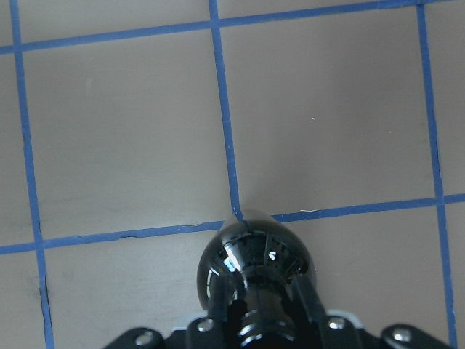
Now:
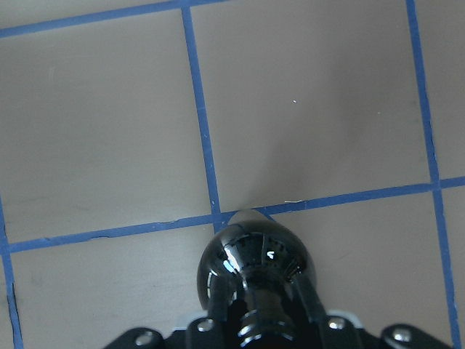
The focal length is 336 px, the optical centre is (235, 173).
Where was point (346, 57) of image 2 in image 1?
[362, 80]
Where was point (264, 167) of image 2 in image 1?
[283, 178]
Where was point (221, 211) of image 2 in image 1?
[243, 217]
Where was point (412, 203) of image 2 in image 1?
[417, 216]
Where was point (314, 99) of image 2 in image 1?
[331, 117]
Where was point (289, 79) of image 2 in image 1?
[309, 98]
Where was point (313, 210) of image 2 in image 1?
[326, 219]
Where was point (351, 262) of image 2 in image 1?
[359, 269]
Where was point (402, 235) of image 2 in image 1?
[407, 245]
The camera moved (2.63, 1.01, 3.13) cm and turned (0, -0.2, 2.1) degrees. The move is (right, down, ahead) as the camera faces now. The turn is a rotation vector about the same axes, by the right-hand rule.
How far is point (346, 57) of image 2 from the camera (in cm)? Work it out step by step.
In image 1: (362, 80)
Lens distortion: small
Without the rotation = (362, 80) rotated by (0, 0.2, -2.1) degrees = (360, 75)
Parallax in y = 75 - 57 = 18 px
Pixels from centre = 75 - 173 = -98 px
Depth = (focal length * move down - pixels from centre * move ahead) / parallax = (336 * 1.01 - (-98) * 3.13) / 18 = (339.36 - (-306.74)) / 18 = 646.1 / 18 = 35.9 cm
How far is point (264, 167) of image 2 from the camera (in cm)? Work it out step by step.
In image 1: (283, 178)
Lens distortion: small
Without the rotation = (283, 178) rotated by (0, 0.2, -2.1) degrees = (284, 176)
Parallax in x = 284 - 264 = 20 px
Pixels from centre = 284 - 235 = 49 px
Depth = (focal length * move right - pixels from centre * move ahead) / parallax = (336 * 2.63 - 49 * 3.13) / 20 = (883.68 - 153.37) / 20 = 730.31 / 20 = 36.5 cm
